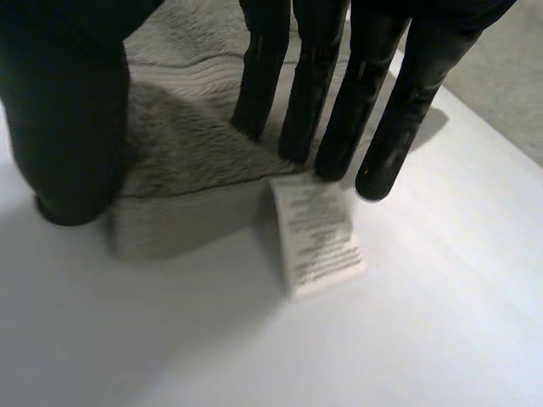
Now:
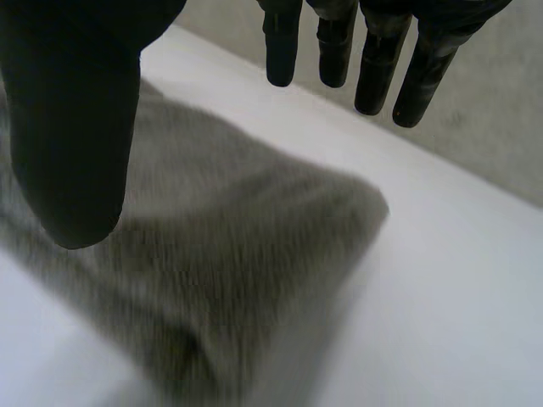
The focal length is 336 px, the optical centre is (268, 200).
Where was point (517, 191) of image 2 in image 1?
[467, 100]
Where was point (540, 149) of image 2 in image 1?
[497, 60]
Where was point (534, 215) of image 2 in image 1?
[474, 122]
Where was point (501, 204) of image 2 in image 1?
[450, 107]
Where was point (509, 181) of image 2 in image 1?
[463, 89]
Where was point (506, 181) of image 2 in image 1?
[459, 89]
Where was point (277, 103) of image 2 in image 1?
out of view
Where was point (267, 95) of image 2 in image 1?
out of view
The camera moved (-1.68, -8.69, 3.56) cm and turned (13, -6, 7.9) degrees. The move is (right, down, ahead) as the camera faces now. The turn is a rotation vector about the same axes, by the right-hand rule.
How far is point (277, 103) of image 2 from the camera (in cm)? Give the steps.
In image 1: out of view, so can't triangulate
Depth ≈ 62.2 cm
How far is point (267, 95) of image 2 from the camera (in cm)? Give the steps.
In image 1: out of view, so can't triangulate
Depth ≈ 63.9 cm
